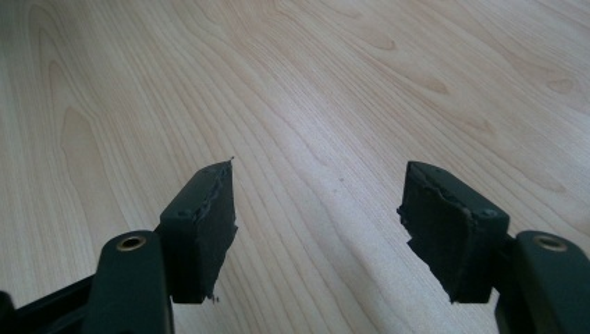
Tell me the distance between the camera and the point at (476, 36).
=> 0.212 m.
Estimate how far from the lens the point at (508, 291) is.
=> 0.064 m.
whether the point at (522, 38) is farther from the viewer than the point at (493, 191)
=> Yes.
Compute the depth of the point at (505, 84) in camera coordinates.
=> 0.192 m.
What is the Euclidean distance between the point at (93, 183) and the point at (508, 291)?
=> 0.216 m.
